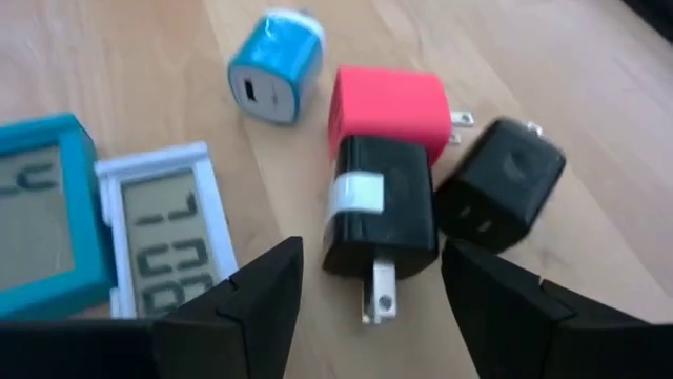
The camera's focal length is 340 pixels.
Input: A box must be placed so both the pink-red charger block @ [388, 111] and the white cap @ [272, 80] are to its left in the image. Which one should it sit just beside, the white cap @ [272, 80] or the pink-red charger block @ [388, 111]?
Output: the pink-red charger block
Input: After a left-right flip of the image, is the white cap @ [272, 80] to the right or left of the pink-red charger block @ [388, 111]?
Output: right
